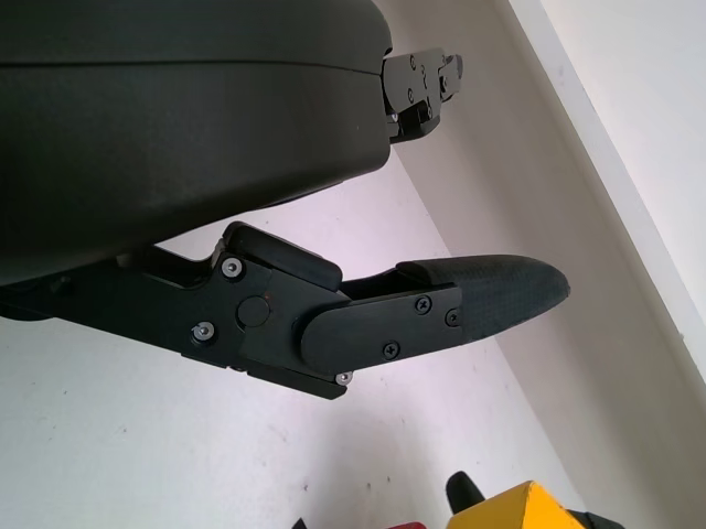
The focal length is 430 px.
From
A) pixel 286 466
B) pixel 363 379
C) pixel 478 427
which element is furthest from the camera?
pixel 478 427

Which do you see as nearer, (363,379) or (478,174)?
(363,379)

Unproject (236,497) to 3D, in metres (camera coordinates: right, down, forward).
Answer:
(-0.043, 0.088, 0.158)

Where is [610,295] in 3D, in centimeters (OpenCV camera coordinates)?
(28.9, 4.0, 48.0)

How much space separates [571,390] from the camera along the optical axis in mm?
494

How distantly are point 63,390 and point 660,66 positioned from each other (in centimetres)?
58.9

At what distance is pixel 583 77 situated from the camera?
1.583 ft

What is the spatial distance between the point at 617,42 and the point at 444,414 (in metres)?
0.45

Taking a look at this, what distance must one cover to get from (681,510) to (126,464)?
60.1cm

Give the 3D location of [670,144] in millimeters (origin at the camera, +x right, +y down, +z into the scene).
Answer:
(346, -126, 466)

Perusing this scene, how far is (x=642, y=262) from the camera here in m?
0.47

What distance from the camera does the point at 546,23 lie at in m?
0.47

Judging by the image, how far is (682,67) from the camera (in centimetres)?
45.6

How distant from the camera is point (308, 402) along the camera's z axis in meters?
0.21

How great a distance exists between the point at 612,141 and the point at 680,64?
9.7 centimetres

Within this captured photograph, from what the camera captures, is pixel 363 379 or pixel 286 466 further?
pixel 363 379

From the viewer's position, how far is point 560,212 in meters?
0.49

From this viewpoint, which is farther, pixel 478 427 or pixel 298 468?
pixel 478 427

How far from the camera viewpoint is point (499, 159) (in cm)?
51.5

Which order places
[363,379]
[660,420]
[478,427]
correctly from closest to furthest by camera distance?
[363,379], [478,427], [660,420]

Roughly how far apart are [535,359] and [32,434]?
49.1 cm

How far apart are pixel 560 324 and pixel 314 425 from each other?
0.39 metres

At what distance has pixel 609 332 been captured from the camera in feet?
1.58
